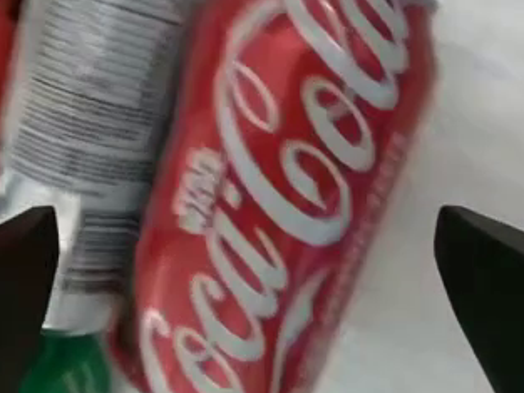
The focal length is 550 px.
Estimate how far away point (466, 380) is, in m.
0.176
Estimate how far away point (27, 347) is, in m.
0.087
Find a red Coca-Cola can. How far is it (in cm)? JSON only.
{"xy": [312, 71], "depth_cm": 11.7}
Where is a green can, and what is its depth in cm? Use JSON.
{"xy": [66, 390], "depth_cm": 18.8}
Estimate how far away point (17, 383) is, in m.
0.084
